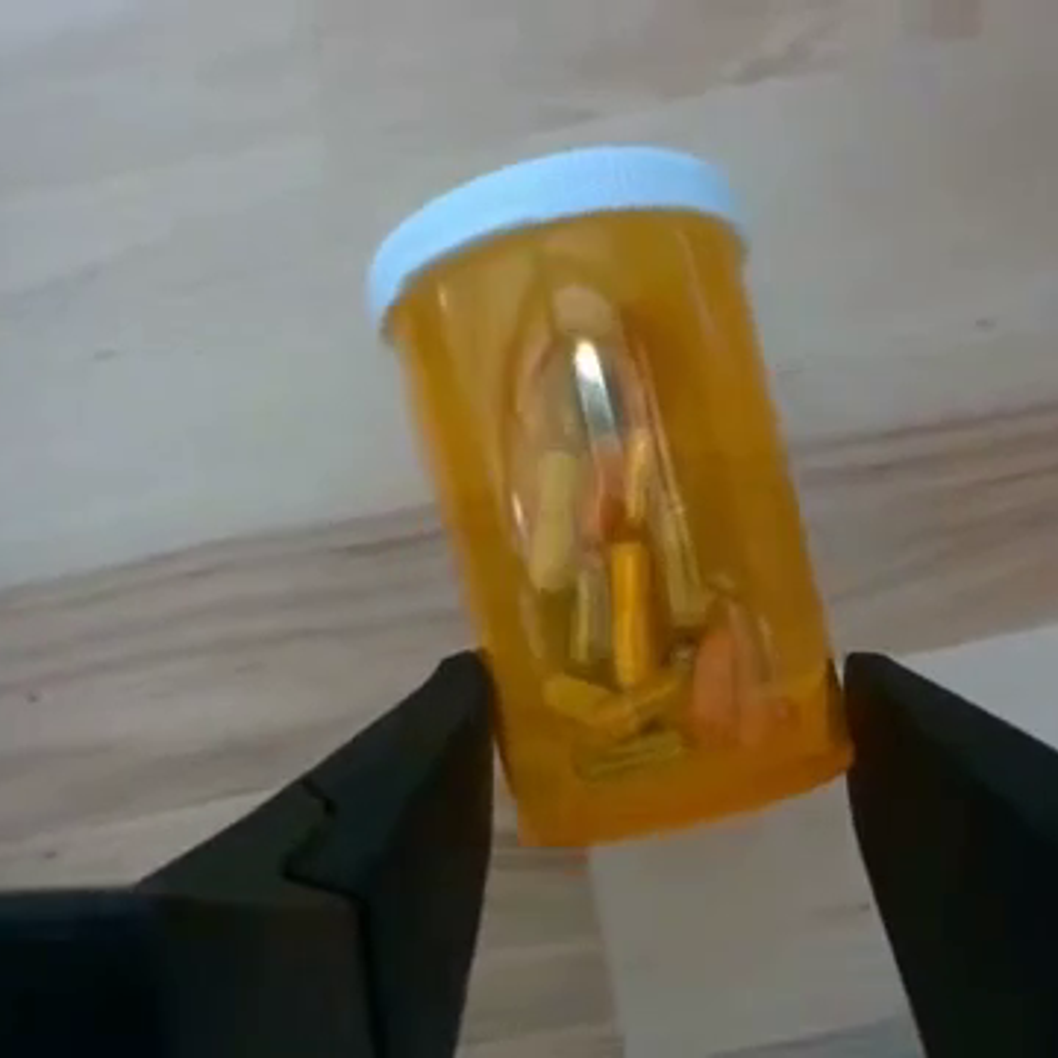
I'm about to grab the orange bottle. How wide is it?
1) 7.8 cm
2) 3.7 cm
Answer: 2) 3.7 cm
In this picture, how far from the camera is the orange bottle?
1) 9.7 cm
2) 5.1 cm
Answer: 1) 9.7 cm
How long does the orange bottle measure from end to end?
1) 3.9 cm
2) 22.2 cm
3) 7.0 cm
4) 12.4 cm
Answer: 3) 7.0 cm
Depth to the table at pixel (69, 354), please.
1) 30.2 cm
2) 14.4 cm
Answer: 2) 14.4 cm
